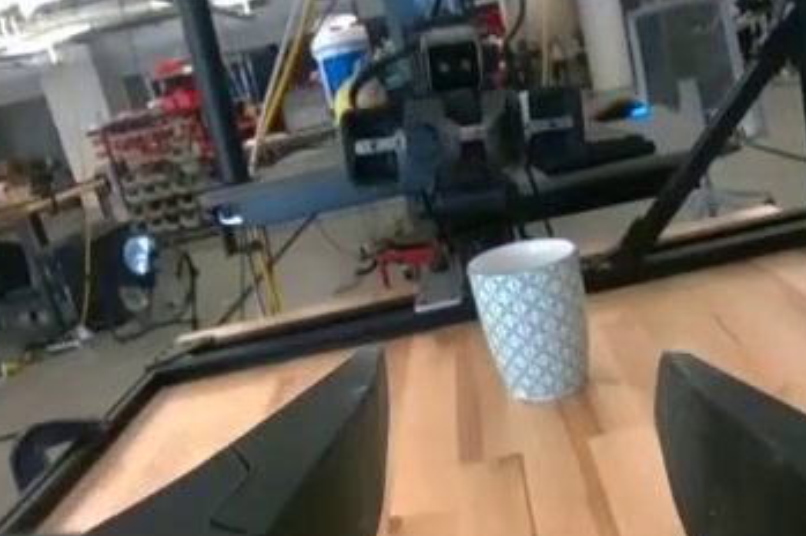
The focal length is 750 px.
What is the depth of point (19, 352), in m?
3.480
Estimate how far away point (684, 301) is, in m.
0.625
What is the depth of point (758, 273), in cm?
63.7
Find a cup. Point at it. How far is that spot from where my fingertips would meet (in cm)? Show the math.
Where the fingertips would meet: at (526, 384), depth ≈ 11.0 cm
Cup: at (532, 319), depth ≈ 50.0 cm
Ahead = object depth − fingertip depth = 50.0 − 11.0 = 39.0 cm
Right of the fingertips ≈ 4.0 cm
Down from the fingertips ≈ 2.5 cm
Total distance = √(ahead² + right² + down²) = √(39.0² + 4.0² + 2.5²) = 39.3 cm
